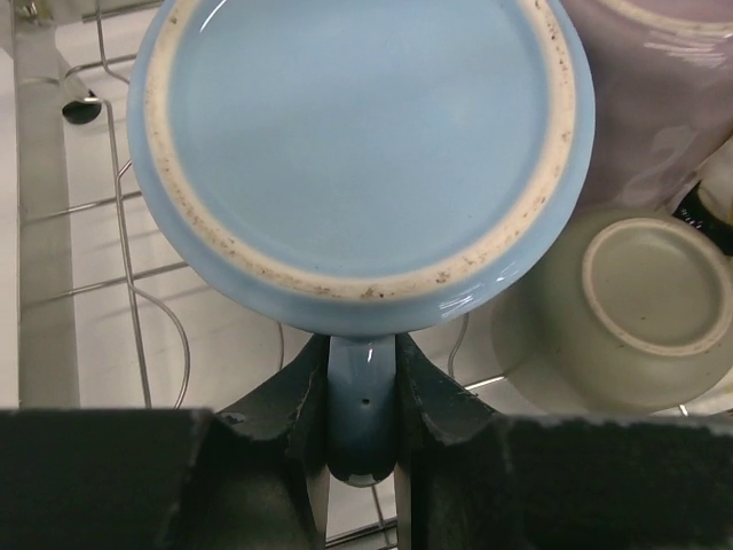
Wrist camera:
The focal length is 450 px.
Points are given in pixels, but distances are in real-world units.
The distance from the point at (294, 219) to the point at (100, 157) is 23.3 cm.
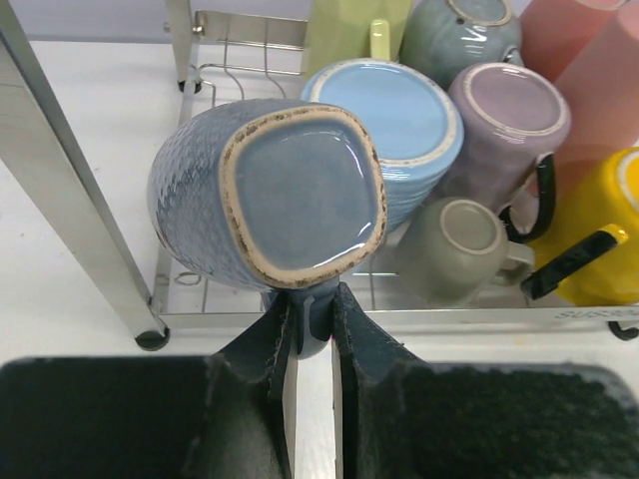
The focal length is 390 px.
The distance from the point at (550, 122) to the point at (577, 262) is 9.1 cm.
